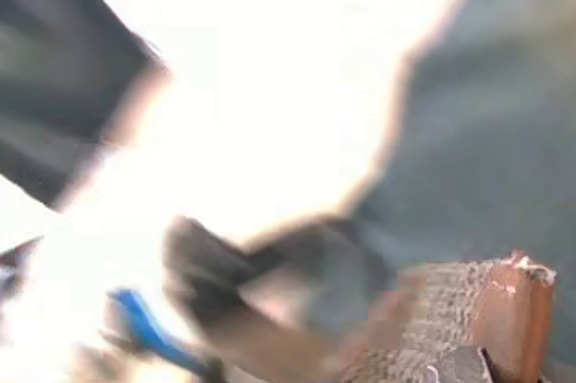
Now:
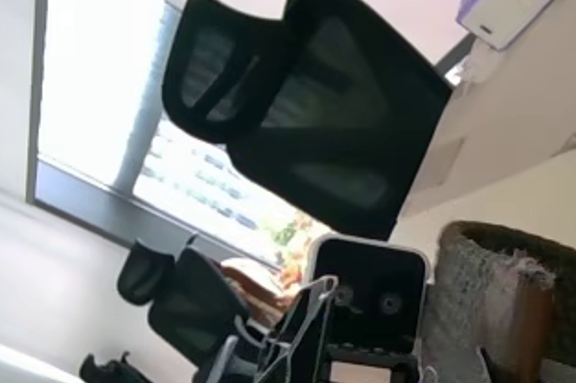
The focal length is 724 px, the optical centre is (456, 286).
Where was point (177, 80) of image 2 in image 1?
out of view
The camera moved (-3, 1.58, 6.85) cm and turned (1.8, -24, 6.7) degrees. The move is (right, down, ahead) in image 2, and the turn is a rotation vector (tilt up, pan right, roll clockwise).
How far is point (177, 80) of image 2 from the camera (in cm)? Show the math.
In image 1: out of view, so can't triangulate
Depth ≈ 109.8 cm
